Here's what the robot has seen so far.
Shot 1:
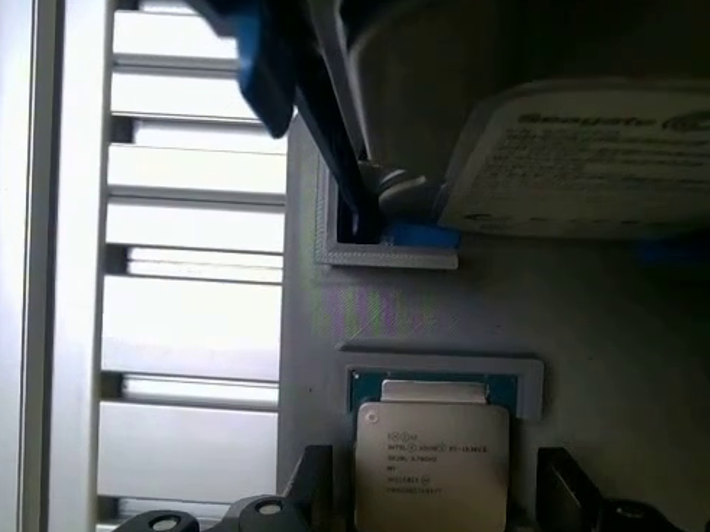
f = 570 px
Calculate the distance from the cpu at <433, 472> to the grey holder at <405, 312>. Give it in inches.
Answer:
1.8 inches
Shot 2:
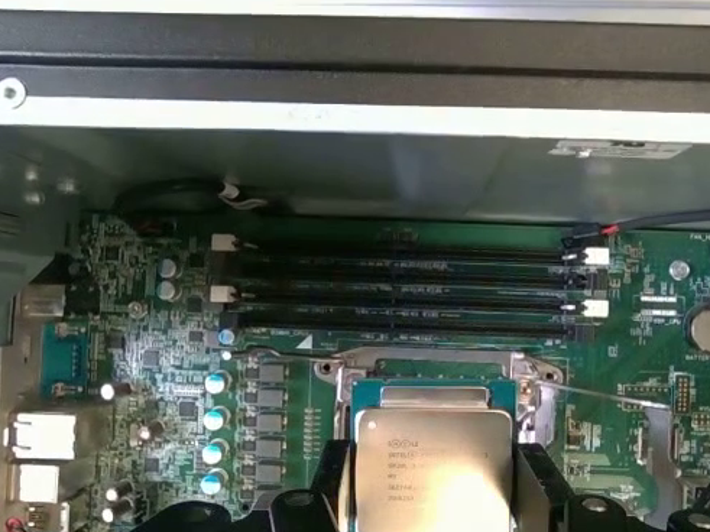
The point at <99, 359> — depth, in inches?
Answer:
9.9 inches
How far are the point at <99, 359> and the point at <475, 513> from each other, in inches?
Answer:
7.2 inches
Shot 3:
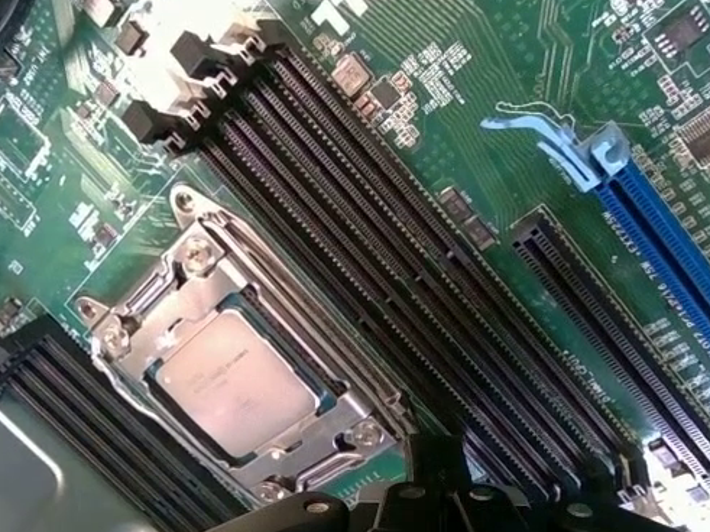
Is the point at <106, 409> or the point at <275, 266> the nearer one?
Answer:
the point at <275, 266>
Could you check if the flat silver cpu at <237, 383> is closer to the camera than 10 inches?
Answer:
yes
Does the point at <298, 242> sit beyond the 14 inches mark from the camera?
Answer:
no
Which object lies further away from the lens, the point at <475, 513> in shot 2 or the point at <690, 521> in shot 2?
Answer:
the point at <475, 513> in shot 2
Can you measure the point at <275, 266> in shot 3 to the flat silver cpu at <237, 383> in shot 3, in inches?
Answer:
1.5 inches
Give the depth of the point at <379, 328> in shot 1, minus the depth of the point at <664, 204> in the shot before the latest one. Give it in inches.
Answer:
-1.2 inches
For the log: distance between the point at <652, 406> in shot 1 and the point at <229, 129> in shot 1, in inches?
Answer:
5.9 inches
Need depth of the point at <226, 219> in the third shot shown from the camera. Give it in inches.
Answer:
6.1 inches
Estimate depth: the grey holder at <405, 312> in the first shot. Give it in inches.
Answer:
6.4 inches
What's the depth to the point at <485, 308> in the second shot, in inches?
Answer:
9.3 inches
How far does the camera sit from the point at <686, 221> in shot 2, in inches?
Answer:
8.2 inches
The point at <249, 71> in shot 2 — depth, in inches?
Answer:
3.7 inches
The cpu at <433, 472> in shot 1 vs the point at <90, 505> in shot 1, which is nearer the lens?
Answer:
the cpu at <433, 472> in shot 1
